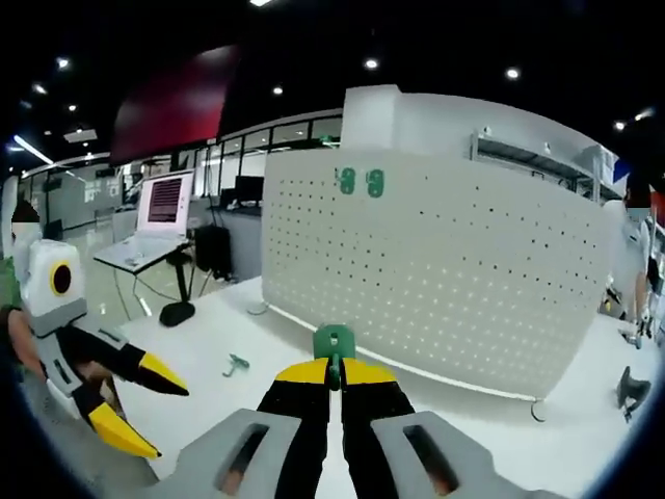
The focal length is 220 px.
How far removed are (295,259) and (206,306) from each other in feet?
0.928

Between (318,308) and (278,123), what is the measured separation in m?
4.686

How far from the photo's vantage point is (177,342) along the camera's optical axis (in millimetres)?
340

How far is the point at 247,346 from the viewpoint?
38.5cm

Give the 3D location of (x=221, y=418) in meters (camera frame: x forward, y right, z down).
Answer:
(0.218, -0.162, 0.229)

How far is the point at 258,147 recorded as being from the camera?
431.6 centimetres

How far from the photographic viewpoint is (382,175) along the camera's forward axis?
32.0cm

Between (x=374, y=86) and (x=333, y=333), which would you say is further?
(x=374, y=86)

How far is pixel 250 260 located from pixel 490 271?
2.343 m

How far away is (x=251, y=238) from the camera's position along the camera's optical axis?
221.5cm

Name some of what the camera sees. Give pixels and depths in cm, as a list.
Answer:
- green hook assembly (334, 340): 12.7 cm
- plate (457, 281): 29.2 cm
- monitor (164, 203): 60.4 cm
- table (208, 390): 25.9 cm

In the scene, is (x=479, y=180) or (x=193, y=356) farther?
(x=193, y=356)

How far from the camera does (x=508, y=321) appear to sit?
0.253m

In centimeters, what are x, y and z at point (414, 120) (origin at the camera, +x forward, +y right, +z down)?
(226.6, 99.2, -174.1)

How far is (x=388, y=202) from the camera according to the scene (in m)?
0.325

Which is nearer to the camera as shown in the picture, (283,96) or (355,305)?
(355,305)

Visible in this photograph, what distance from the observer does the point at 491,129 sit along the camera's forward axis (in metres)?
1.787

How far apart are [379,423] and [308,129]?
14.381ft
